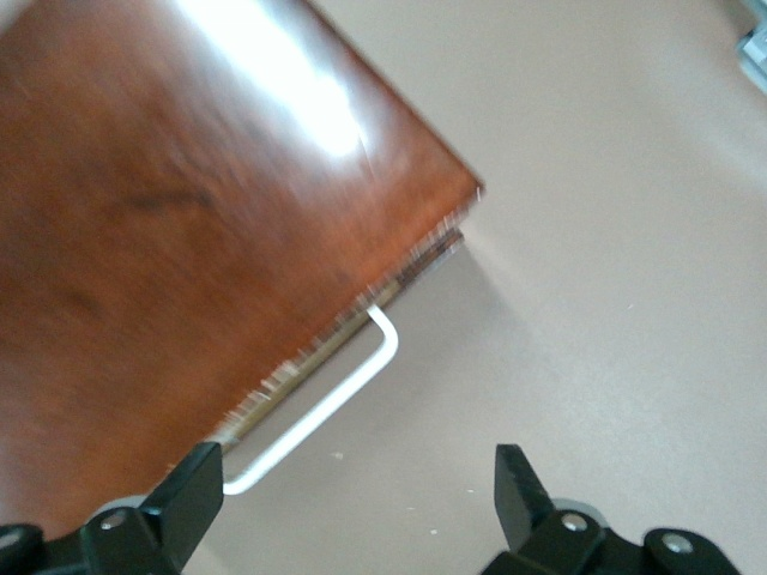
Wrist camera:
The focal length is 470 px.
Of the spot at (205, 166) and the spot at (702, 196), the spot at (205, 166) is higher.
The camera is 0.456 meters above the tabletop.
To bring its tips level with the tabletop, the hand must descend 0.294 meters.
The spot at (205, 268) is 0.212 meters above the tabletop.
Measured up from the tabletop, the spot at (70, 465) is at 0.212 meters.
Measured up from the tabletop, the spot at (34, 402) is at 0.212 meters.
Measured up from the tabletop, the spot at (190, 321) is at 0.212 meters.
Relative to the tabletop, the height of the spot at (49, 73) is 0.210 meters.
